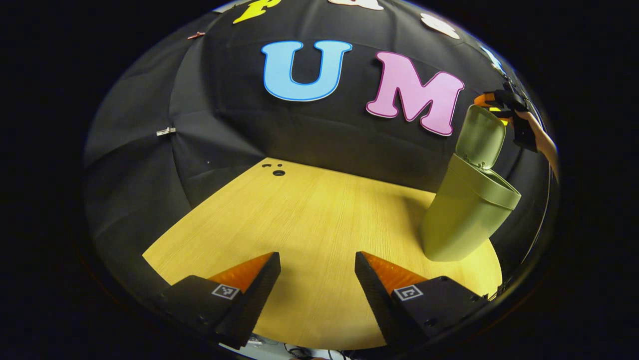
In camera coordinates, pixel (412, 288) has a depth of 0.067 metres.
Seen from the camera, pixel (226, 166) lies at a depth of 0.720 metres.
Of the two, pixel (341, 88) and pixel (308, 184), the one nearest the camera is pixel (341, 88).
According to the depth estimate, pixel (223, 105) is 0.549 metres from the camera.
